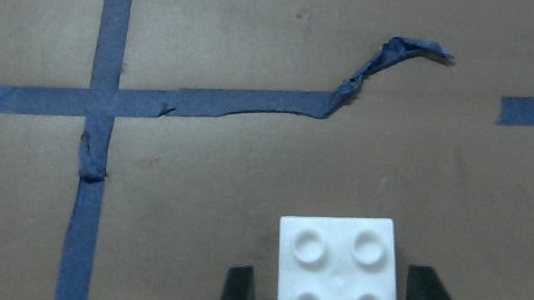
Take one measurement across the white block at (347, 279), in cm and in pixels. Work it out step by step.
Actual size ≈ 3.1 cm
Endpoints: (279, 278), (394, 280)
Size in the image = √((394 - 279)² + (280 - 278)²) = 115 px
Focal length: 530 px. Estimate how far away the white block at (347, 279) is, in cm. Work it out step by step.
Depth = focal length × actual size / size in the image = 530 × 3.1 / 115 = 14.3 cm
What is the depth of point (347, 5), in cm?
19.7
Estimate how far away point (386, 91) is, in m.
0.185
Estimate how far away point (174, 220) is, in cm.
17.1
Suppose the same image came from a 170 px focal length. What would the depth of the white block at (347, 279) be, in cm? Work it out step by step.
Depth = focal length × actual size / size in the image = 170 × 3.1 / 115 = 4.6 cm
